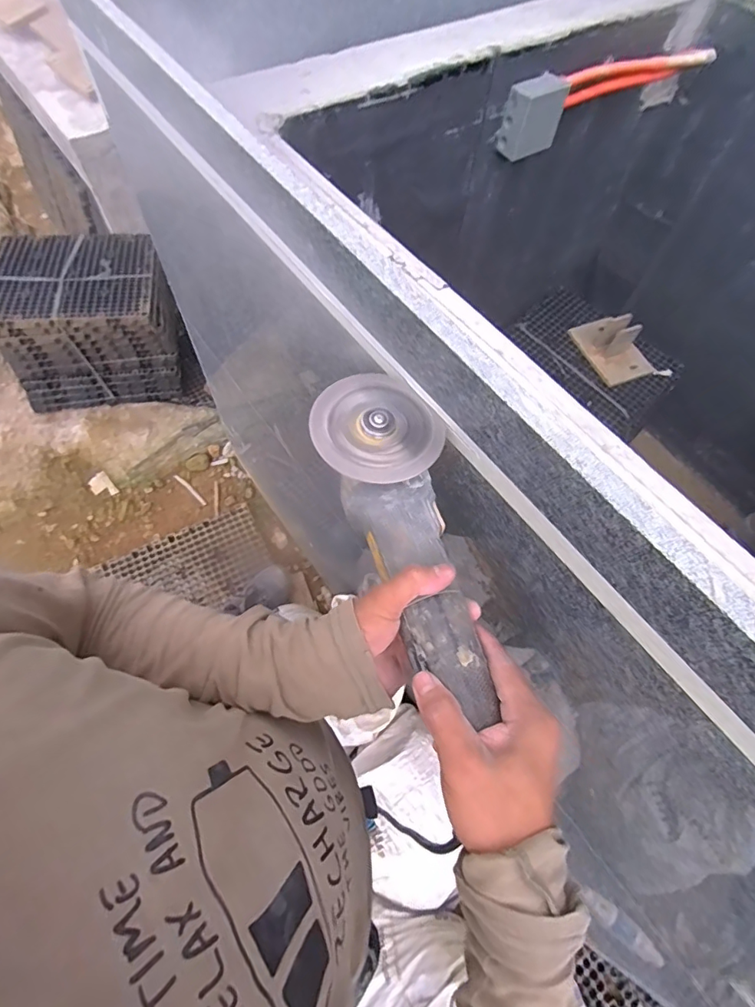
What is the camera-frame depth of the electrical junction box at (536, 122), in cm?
103.1
